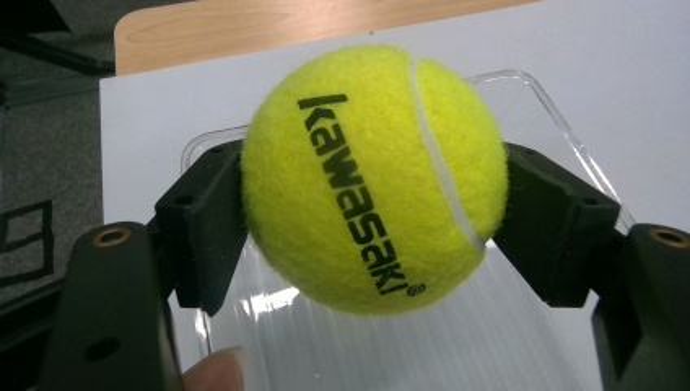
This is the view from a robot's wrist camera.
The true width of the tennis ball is 66 mm.
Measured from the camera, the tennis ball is 75 mm away.
